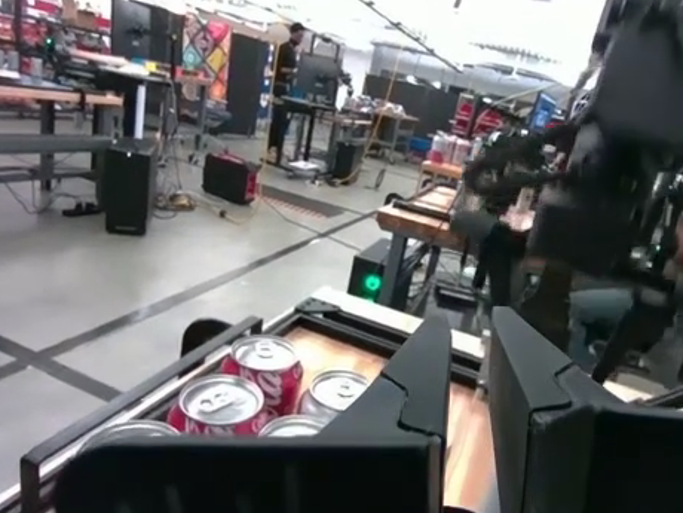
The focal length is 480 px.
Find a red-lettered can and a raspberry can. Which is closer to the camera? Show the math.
Red-lettered can: at (219, 408), depth ~ 31.5 cm
Raspberry can: at (337, 385), depth ~ 36.8 cm
Compare the depths: 31.5 < 36.8
Closer: red-lettered can
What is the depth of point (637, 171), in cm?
26.0
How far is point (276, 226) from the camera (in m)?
4.239
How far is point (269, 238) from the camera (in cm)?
390.1
